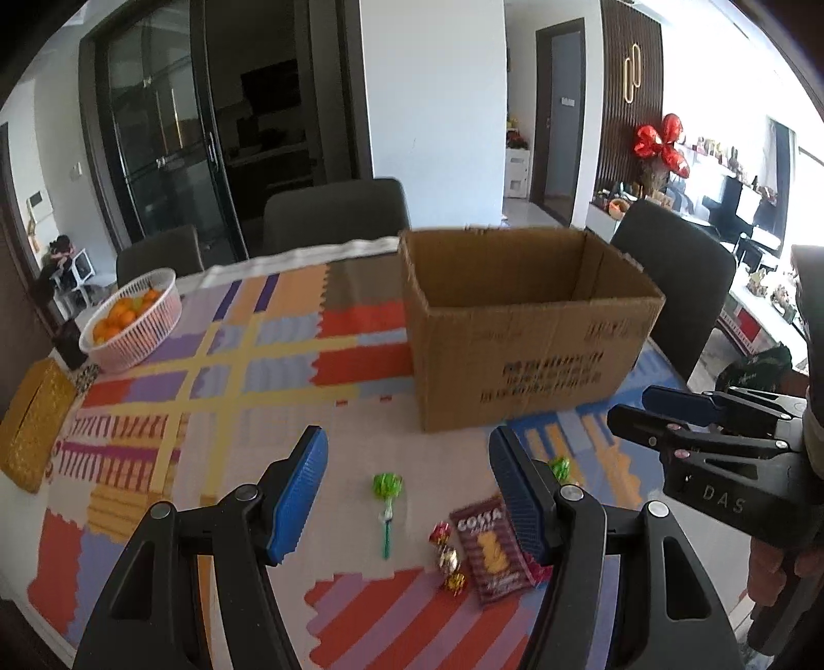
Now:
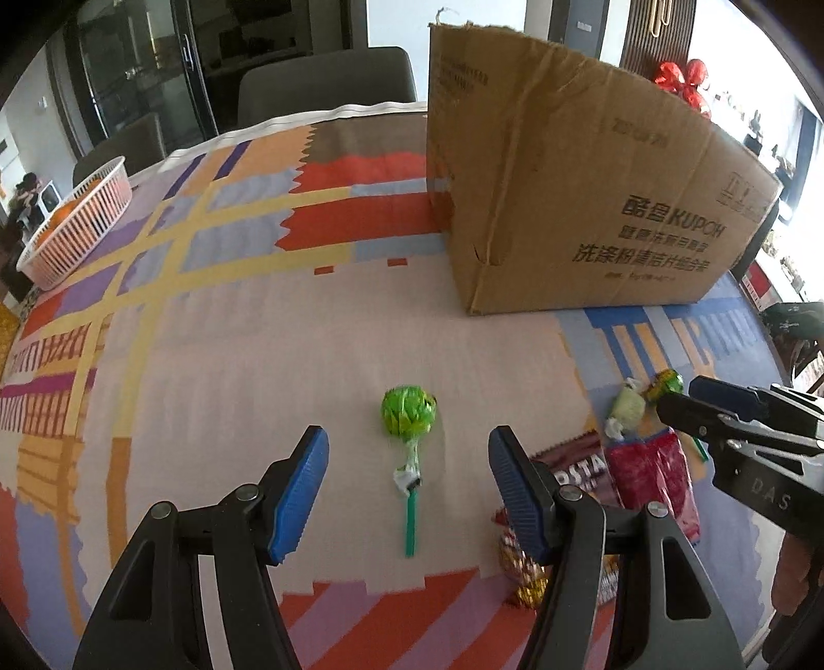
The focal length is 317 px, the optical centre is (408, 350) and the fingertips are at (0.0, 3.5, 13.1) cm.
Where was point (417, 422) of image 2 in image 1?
[391, 490]
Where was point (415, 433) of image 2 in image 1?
[390, 495]
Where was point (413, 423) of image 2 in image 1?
[389, 491]
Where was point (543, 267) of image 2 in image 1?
[462, 406]
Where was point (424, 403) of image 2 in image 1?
[395, 480]
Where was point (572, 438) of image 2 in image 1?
[482, 501]
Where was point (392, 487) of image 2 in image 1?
[376, 524]
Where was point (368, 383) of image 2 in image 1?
[366, 471]
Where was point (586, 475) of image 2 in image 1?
[487, 520]
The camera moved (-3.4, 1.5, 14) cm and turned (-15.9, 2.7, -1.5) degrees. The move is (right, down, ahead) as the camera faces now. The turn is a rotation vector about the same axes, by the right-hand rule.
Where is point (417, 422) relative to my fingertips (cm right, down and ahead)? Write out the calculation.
In image 1: (391, 490)
Lens distortion: too large to triangulate
Estimated depth ≈ 13.4 cm
Right of the camera = (x − centre x) × depth / focal length = (417 − 408) × 13.4 / 317 = 0.4 cm
Down from the camera = (y − centre y) × depth / focal length = (422 − 350) × 13.4 / 317 = 3.0 cm
Offset = (right, down, depth) − fingertips = (0.4, 3.0, 13.4) − (0.0, 3.5, 13.1) = (0.4, -0.5, 0.3) cm
Would closing now pinch that exact spot? yes
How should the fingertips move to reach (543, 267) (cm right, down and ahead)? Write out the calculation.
In image 1: (462, 406)
Lens distortion: too large to triangulate
Estimated depth ≈ 14.8 cm
Right of the camera ≈ 6.9 cm
Down from the camera ≈ -4.2 cm
Offset = (right, down, depth) − fingertips = (6.9, -4.2, 14.8) − (0.0, 3.5, 13.1) = (6.9, -7.7, 1.7) cm
Would closing now pinch that exact spot? no
